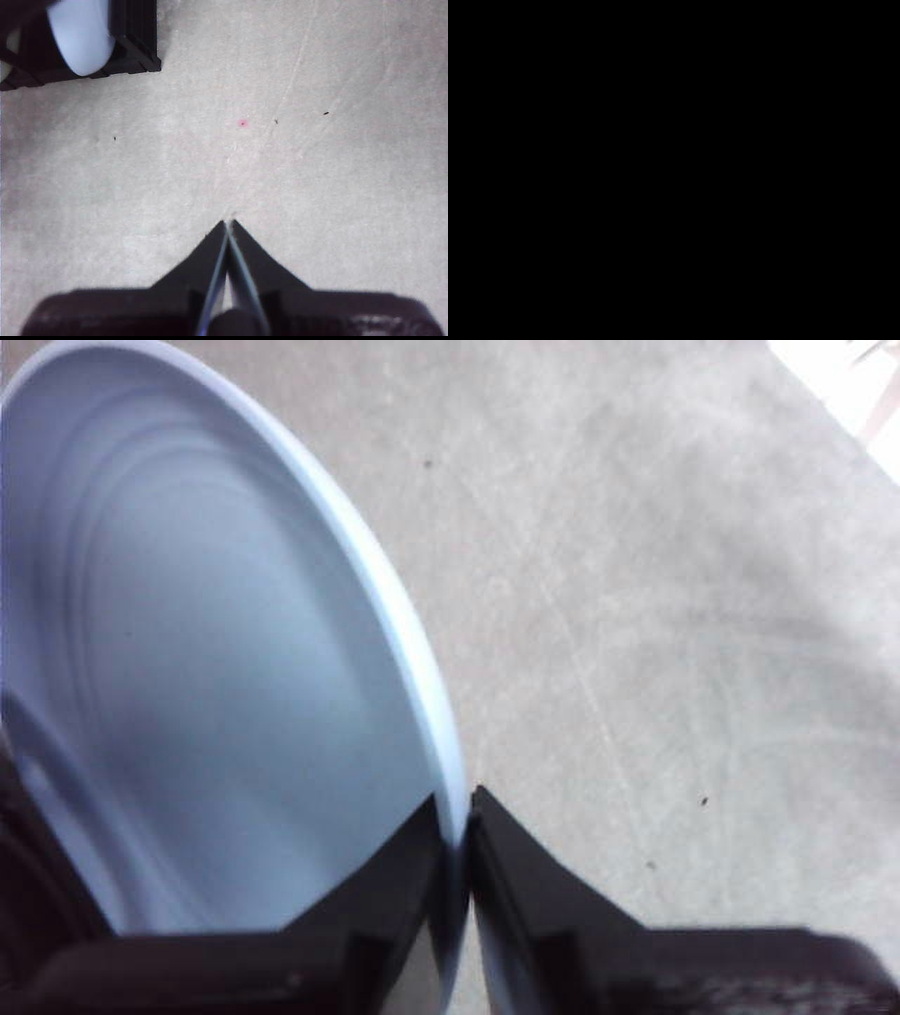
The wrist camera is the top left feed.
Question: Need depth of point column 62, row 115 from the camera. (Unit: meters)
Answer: ~0.406 m.

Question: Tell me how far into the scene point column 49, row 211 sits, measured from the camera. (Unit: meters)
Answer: ~0.395 m.

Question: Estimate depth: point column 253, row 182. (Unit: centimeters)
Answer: ~34.3 cm.

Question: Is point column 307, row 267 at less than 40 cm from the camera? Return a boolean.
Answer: True

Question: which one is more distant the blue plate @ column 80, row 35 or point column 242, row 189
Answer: Point column 242, row 189.

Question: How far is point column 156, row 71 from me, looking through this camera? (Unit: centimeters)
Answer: ~38.3 cm.

